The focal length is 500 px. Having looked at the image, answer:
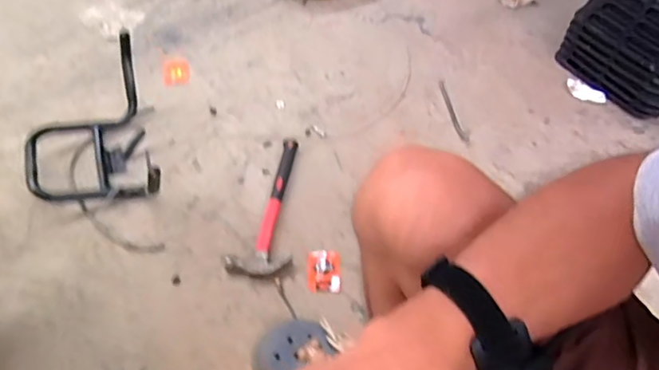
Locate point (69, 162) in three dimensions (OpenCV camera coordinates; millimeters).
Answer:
(-451, -40, 868)

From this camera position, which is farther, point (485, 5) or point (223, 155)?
point (485, 5)

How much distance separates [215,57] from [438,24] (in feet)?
1.740

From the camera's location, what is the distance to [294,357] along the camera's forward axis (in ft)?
2.221

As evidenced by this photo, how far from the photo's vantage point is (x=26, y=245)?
80.5 cm

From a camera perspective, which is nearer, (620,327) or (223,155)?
(620,327)

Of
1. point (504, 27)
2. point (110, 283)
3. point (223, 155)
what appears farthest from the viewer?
point (504, 27)

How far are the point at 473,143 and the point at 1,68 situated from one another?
3.199 ft

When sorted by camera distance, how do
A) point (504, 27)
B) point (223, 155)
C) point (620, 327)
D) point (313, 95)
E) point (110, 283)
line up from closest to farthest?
1. point (620, 327)
2. point (110, 283)
3. point (223, 155)
4. point (313, 95)
5. point (504, 27)

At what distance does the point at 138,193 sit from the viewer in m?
0.854

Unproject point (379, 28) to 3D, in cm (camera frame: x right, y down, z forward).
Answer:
(11.7, -37.0, 116.9)

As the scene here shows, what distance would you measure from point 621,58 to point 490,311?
3.021 feet

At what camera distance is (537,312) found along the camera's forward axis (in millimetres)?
301

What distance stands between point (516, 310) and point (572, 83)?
0.927 m

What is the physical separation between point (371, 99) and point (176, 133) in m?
0.388

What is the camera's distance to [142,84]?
1004mm

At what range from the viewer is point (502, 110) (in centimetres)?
104.4

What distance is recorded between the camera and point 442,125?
0.999m

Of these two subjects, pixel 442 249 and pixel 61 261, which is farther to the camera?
pixel 61 261

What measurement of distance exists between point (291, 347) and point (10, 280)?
44.9 centimetres

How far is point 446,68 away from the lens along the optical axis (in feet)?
3.642

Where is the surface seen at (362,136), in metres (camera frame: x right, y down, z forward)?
(0.063, -0.094, 0.962)

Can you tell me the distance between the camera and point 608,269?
30.5cm
